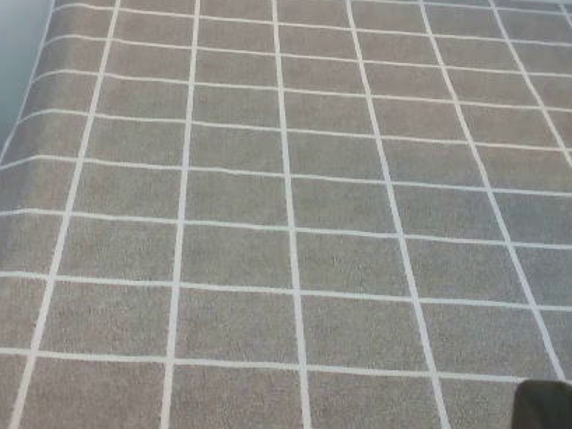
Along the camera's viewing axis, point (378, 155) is 44.1 cm out.
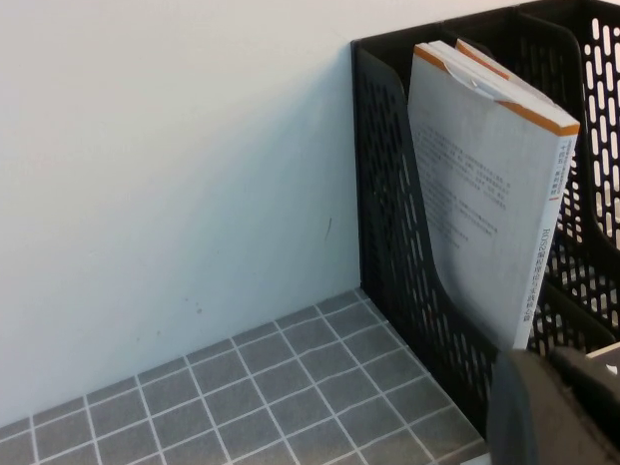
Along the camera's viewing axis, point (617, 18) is 55.8 cm out.
